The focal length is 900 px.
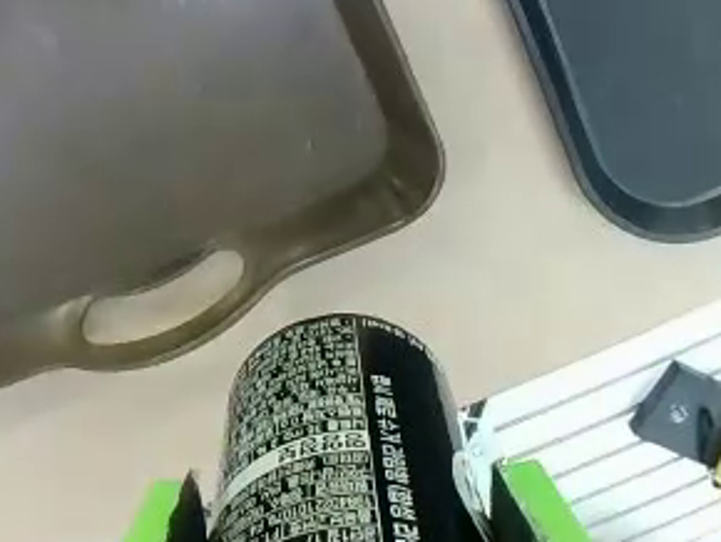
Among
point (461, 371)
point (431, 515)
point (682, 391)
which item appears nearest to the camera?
point (431, 515)

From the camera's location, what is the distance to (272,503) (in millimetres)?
138

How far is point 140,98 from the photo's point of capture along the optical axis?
1.229 ft

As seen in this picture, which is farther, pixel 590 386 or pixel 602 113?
pixel 590 386

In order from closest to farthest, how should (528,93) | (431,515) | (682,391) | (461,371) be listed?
(431,515) < (528,93) < (461,371) < (682,391)

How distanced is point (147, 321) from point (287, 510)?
287 mm

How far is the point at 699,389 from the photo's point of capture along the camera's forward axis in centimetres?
61.7

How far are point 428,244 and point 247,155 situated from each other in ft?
0.299

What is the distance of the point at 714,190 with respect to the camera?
40.2cm

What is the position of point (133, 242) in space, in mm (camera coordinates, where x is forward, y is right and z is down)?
(403, -104, -13)

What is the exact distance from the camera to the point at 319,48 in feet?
1.208

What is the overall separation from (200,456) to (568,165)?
0.234m

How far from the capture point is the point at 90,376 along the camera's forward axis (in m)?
0.433

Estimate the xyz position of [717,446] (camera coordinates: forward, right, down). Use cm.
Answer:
(62.8, 26.5, 13.2)

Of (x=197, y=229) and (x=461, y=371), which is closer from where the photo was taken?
(x=197, y=229)

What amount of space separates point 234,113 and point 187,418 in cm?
16.0

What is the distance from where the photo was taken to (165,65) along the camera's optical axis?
36.9cm

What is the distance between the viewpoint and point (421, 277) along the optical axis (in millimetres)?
415

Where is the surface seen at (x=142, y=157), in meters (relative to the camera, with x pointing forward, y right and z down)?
(0.386, -0.095, -0.049)

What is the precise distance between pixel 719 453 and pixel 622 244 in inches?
11.87

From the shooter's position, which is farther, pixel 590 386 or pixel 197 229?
pixel 590 386

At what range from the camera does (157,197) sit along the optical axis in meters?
0.394

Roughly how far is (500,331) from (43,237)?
0.722 feet
